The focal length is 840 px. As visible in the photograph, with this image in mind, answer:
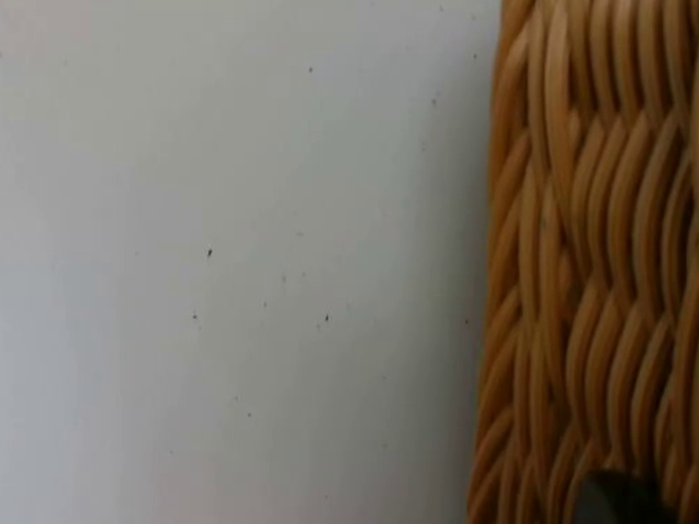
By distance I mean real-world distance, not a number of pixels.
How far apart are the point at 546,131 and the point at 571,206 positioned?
13 mm

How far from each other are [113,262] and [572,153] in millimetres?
91

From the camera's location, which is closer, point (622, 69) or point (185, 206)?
point (622, 69)

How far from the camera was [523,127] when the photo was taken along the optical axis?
143 millimetres

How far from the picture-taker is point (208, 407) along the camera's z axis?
7.30 inches

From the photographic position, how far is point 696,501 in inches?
4.17

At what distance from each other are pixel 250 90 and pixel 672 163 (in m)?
0.091

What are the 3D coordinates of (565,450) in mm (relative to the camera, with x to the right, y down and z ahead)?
(35, 31, 136)

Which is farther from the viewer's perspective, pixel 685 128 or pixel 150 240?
pixel 150 240

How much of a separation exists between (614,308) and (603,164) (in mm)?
21

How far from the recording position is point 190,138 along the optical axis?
0.172 metres

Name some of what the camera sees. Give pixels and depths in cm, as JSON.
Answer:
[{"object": "bare table", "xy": [192, 276], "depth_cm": 17.8}, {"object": "basket", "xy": [632, 276], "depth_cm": 12.3}]

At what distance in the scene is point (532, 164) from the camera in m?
0.140

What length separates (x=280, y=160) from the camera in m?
0.182

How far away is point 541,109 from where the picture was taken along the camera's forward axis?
0.135m

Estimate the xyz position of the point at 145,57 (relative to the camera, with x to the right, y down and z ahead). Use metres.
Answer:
(-0.039, -0.039, 0.165)

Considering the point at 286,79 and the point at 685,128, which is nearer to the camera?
the point at 685,128

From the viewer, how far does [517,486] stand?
149mm
